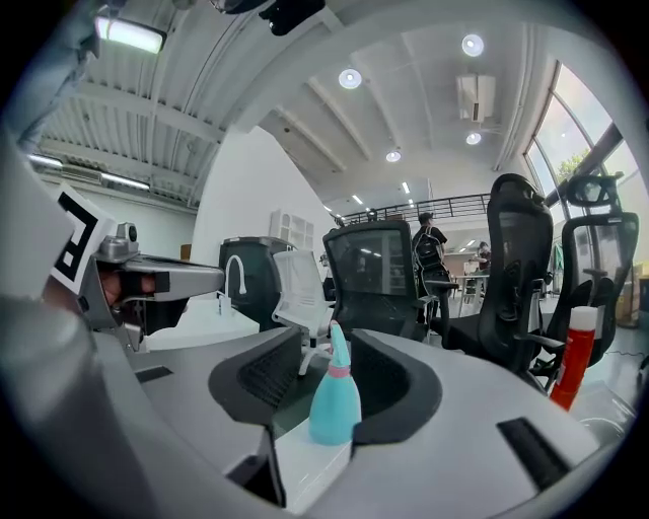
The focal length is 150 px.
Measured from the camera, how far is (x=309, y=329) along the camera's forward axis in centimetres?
85.6

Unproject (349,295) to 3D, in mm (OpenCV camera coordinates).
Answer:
(136, 219, 840)

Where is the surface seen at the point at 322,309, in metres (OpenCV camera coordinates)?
(-0.013, 0.329, 0.920)

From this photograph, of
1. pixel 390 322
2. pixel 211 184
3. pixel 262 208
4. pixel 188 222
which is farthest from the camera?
pixel 188 222

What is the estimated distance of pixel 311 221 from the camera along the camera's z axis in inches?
144.16

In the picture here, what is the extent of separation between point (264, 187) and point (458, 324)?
309.9 centimetres

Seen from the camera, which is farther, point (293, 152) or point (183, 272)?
point (293, 152)

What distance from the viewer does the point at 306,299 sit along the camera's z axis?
99.1cm

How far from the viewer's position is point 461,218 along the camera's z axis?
11.514 feet

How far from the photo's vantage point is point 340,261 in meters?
0.82

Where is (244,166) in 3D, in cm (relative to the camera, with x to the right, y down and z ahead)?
(-88.6, -99.5, 144.2)

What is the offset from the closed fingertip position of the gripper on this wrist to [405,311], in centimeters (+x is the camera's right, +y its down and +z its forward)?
(36.0, 19.1, 50.4)

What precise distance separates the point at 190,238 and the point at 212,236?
3.67 meters

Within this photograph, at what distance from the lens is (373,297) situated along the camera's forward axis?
2.364 feet

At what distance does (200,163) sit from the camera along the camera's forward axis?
208.2cm

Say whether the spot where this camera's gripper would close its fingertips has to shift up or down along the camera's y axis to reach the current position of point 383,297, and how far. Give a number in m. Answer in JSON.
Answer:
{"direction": "down", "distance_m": 0.140}

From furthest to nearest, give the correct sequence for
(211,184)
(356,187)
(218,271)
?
1. (356,187)
2. (211,184)
3. (218,271)

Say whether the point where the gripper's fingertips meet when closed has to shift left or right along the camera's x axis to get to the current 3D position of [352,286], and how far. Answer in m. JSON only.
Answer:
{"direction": "right", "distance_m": 0.153}

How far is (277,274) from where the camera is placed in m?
1.22

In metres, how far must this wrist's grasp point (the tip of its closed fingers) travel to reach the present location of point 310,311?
0.90

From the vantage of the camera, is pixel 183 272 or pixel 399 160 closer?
pixel 183 272

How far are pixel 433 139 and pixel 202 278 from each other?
656.2cm

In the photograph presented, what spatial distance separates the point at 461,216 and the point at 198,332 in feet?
18.45

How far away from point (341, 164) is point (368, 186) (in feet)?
5.23

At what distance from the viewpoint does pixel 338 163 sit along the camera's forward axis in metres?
6.05

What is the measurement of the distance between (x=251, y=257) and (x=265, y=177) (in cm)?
210.5
